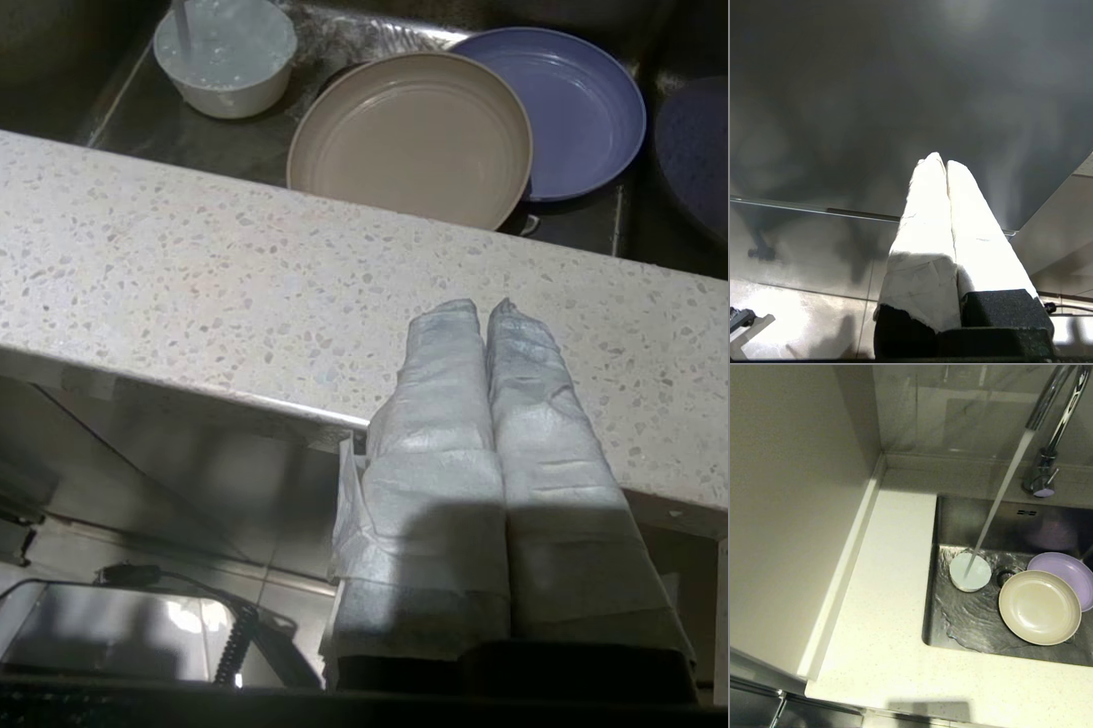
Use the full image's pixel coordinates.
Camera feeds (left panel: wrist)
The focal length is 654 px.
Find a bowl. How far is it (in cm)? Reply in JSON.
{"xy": [226, 51], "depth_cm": 55.0}
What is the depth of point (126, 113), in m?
0.560
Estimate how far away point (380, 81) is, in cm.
53.2
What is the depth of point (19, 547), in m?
0.932
